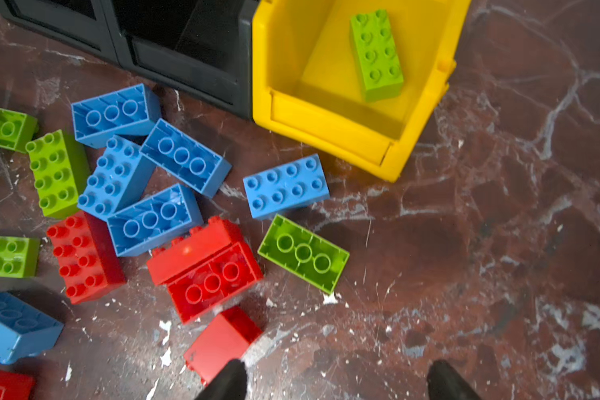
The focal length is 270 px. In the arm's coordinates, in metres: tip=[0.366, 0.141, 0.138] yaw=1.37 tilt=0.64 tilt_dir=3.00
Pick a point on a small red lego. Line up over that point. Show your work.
Small red lego: pixel (222, 341)
Going straight down, the gripper lands at: (342, 310)
Error right in the picture: about -0.085 m
Error up in the picture: about -0.016 m
Picture right, in the arm's axes = (cos(yaw), sin(yaw)) = (cos(1.37), sin(1.37)) = (0.199, 0.980)
Picture up, in the arm's axes = (-sin(yaw), cos(yaw)) = (-0.980, 0.199)
Move = error right * picture right + error up * picture up = -0.085 * (0.199, 0.980) + (-0.016) * (-0.980, 0.199) = (-0.001, -0.086) m
Goal = tip + move = (0.366, 0.141) + (-0.001, -0.086) = (0.365, 0.055) m
Distance to move = sqrt((-0.001)^2 + (-0.086)^2) = 0.086 m
Lined up before moving (within 0.02 m)? 0.086 >= 0.02, so no
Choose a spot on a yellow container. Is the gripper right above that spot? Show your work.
Yellow container: pixel (333, 124)
Going straight down, the gripper lands at: (342, 310)
Error right in the picture: about -0.006 m
Error up in the picture: about 0.128 m
Picture right, in the arm's axes = (cos(yaw), sin(yaw)) = (cos(1.37), sin(1.37)) = (0.199, 0.980)
Picture up, in the arm's axes = (-sin(yaw), cos(yaw)) = (-0.980, 0.199)
Move = error right * picture right + error up * picture up = -0.006 * (0.199, 0.980) + 0.128 * (-0.980, 0.199) = (-0.127, 0.020) m
Goal = tip + move = (0.366, 0.141) + (-0.127, 0.020) = (0.239, 0.161) m
Distance to move = sqrt((-0.127)^2 + 0.020^2) = 0.129 m
Lined up (within 0.02 m)? 0.129 >= 0.02, so no
